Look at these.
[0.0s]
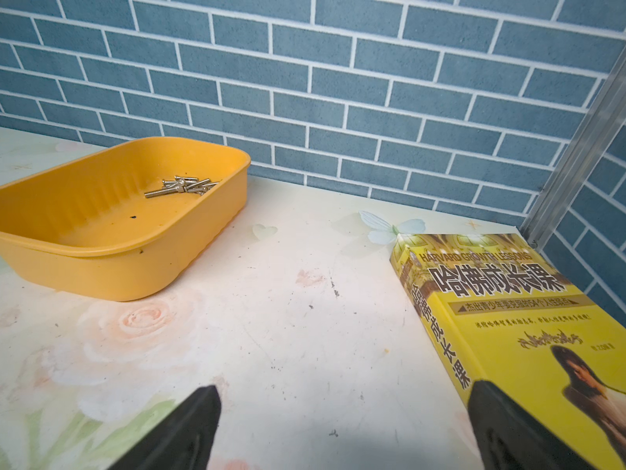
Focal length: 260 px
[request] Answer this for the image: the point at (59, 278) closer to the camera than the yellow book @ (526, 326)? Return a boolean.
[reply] false
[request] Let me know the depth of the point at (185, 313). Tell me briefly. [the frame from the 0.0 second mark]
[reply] Around 25.1 centimeters.
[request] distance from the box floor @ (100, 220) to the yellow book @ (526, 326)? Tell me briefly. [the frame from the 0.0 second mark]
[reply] About 47.5 centimeters apart.
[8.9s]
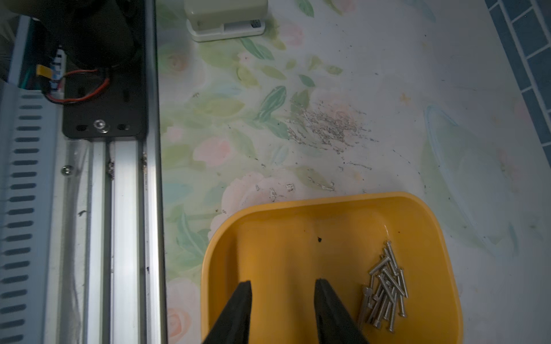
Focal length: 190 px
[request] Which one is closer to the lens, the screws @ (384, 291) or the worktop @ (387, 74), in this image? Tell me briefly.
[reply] the screws
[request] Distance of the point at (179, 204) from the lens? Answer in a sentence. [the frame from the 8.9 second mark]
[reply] I'd estimate 21.5 centimeters.
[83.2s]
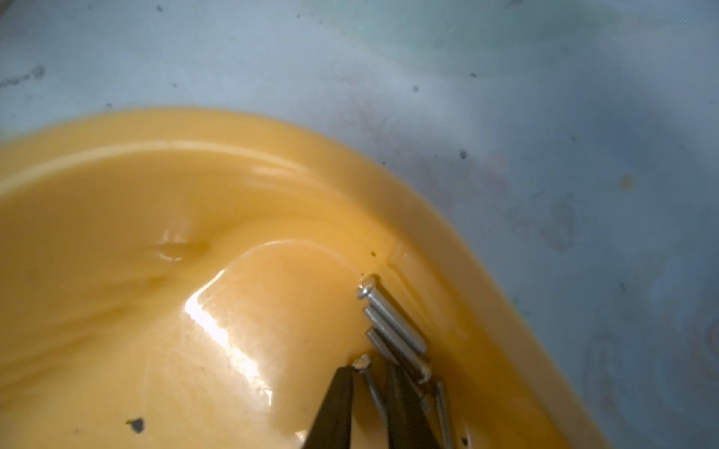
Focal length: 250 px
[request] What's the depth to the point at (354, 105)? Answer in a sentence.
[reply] It's 9.9 centimeters away.
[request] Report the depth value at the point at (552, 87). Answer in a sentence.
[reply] The depth is 10.5 centimeters.
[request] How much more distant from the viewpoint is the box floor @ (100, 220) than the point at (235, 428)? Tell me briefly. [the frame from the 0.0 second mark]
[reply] Estimated 17.6 centimeters.
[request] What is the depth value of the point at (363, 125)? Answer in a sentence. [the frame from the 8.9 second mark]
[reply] It's about 30.1 centimeters away.
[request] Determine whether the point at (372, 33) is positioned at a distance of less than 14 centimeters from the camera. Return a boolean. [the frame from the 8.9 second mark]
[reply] false
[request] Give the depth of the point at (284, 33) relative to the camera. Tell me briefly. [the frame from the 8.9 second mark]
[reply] Close to 29.9 centimeters.
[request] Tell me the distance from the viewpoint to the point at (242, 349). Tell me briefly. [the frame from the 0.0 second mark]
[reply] Approximately 22.4 centimeters.
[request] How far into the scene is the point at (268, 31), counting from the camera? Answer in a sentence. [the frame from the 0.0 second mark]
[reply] The point at (268, 31) sits about 41.0 centimeters away.
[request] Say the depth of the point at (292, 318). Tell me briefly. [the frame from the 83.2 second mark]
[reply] Close to 9.5 centimeters.
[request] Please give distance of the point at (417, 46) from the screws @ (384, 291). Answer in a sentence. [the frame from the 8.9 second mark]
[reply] It comes to 42.0 centimeters.
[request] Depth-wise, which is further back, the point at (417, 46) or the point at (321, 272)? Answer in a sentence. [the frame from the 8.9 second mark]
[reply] The point at (417, 46) is the more distant one.
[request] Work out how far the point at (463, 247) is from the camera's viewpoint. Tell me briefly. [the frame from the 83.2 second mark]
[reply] 10.4 centimeters, roughly.
